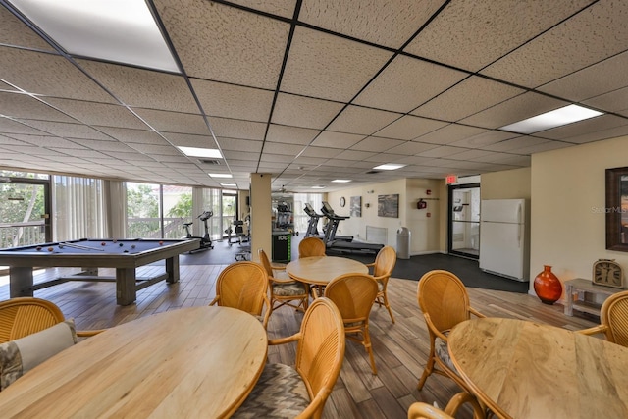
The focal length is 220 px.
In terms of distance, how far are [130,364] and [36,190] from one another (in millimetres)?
6882

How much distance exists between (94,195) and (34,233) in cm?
138

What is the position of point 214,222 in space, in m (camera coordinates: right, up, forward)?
(-4.22, -0.54, 9.20)

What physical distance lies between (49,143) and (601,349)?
224 inches

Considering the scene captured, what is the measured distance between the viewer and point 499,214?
14.5 feet

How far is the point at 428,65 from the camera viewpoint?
1386 millimetres

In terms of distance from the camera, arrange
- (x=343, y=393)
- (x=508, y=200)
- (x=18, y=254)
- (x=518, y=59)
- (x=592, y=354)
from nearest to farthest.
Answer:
(x=592, y=354)
(x=518, y=59)
(x=343, y=393)
(x=18, y=254)
(x=508, y=200)

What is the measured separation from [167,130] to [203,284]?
276cm

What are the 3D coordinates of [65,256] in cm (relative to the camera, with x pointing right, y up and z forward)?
(-329, -62, 287)

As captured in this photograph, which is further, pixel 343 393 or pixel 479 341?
pixel 343 393

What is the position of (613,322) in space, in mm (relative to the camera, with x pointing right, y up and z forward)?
(1996, -751, 1444)

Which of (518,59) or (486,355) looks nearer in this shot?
(486,355)

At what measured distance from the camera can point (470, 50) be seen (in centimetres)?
124

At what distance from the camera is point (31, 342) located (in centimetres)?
102

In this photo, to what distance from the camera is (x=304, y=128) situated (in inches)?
96.8

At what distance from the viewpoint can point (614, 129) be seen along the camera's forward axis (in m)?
2.43

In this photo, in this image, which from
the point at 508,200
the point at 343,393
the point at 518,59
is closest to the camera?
the point at 518,59

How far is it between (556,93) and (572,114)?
28.2 inches

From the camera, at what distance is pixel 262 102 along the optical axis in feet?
6.17

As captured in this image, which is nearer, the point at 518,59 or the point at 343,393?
the point at 518,59

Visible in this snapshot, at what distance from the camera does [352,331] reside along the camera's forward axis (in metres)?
1.85

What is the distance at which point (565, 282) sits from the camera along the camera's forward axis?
9.46ft

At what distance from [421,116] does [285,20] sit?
5.29 ft
